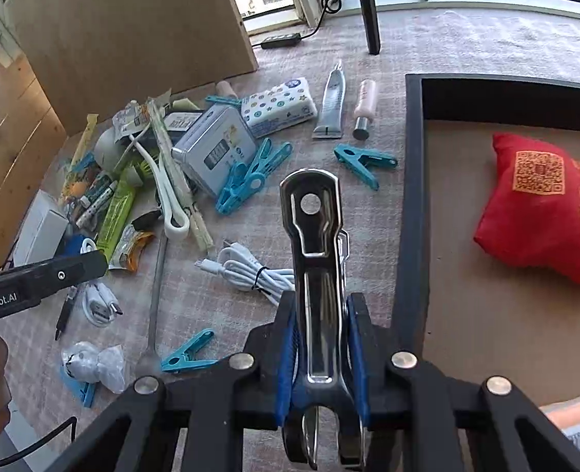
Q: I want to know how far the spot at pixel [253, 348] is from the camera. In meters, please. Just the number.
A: 0.093
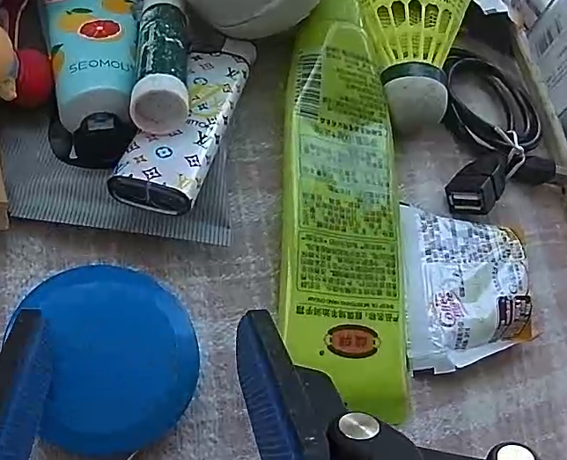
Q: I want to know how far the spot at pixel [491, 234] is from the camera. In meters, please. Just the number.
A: 0.185
